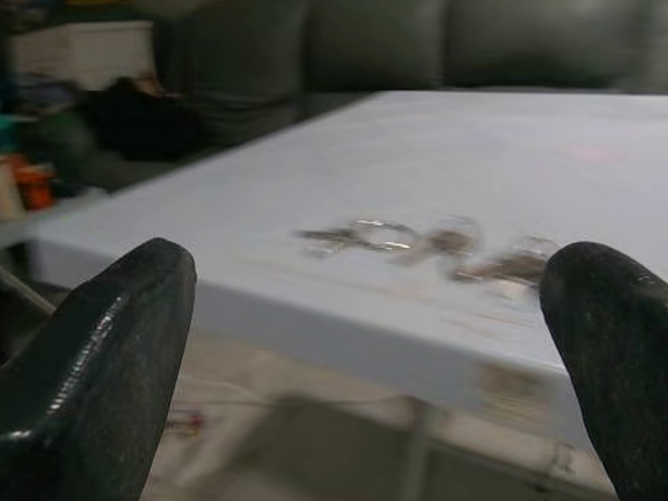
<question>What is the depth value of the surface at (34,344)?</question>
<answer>0.065 meters</answer>
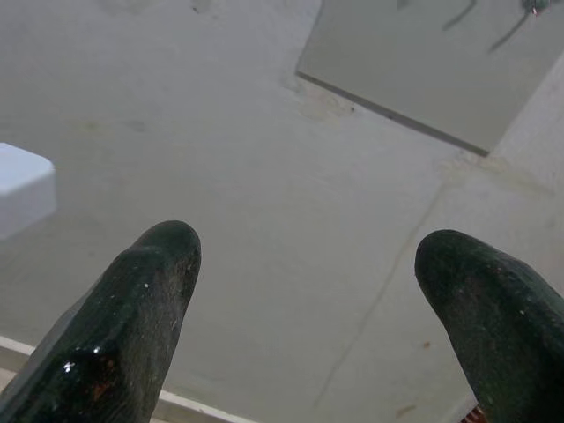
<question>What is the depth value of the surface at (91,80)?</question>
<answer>0.546 meters</answer>
